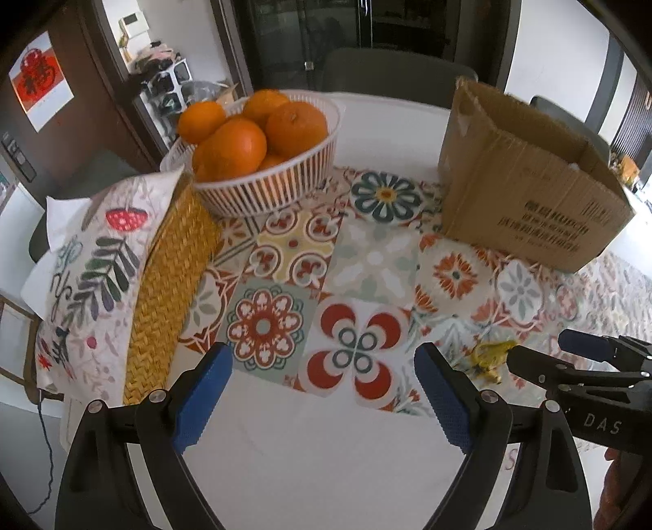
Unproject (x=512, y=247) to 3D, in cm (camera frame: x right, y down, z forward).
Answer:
(22.7, -3.6, 23.7)

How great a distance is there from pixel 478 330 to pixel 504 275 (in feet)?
0.27

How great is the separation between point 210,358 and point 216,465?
0.18 meters

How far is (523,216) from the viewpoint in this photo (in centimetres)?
19.1

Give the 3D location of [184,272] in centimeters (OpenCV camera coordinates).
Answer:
(-14.6, -0.5, 23.6)

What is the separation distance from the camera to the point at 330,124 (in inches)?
12.09

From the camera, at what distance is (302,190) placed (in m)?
0.30

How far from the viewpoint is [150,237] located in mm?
171

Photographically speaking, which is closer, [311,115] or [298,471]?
[298,471]

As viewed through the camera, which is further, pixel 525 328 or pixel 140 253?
pixel 525 328

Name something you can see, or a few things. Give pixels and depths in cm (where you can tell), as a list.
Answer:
- floral cloth (90, 269)
- woven yellow box (171, 285): 21.9 cm
- toy (491, 358): 18.4 cm

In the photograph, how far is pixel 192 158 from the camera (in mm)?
306

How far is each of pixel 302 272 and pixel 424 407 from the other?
18.2cm

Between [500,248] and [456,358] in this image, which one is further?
[500,248]

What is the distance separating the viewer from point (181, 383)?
7.6 cm

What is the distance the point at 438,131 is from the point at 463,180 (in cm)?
27.4

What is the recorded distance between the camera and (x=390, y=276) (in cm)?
25.4

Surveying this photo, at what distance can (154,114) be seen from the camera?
3.825 ft
